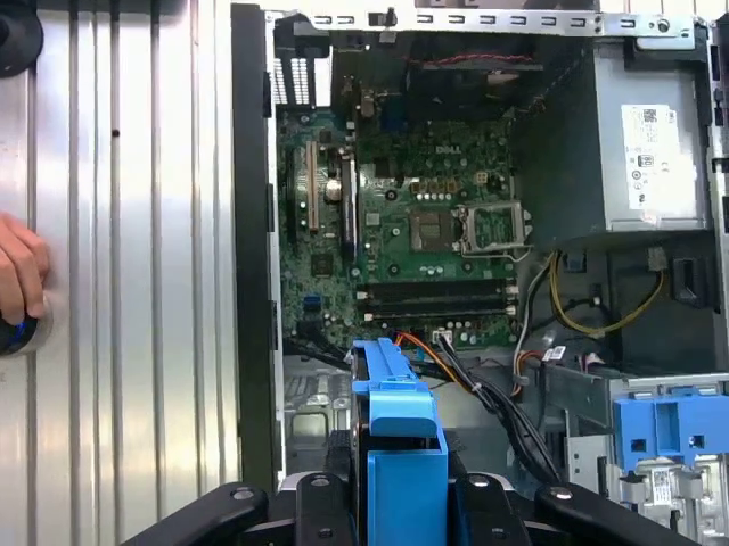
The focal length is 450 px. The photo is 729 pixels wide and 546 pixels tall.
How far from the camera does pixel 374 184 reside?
0.45 m

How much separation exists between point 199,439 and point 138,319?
13.4cm

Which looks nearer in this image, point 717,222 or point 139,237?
point 717,222

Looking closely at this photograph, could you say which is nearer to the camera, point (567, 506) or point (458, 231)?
point (567, 506)

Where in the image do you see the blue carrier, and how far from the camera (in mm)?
(399, 445), 118 mm

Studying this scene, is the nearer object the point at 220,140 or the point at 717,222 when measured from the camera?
the point at 717,222

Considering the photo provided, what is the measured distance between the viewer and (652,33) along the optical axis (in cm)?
31.9

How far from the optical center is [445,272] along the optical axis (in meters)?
0.45

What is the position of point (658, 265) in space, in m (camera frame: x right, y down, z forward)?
(0.259, -0.012, 0.391)

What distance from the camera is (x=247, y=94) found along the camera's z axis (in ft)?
0.95

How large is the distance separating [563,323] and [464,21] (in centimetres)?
28.2

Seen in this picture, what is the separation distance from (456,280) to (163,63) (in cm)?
37.4

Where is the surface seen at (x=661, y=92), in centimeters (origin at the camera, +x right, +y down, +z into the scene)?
(22.2, -13.9, 33.1)

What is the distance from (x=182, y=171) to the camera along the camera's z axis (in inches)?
17.98

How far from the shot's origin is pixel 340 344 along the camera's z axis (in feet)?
1.44

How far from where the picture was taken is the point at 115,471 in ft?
1.42

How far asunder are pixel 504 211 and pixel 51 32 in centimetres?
49.7

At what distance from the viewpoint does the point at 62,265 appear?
1.445 ft
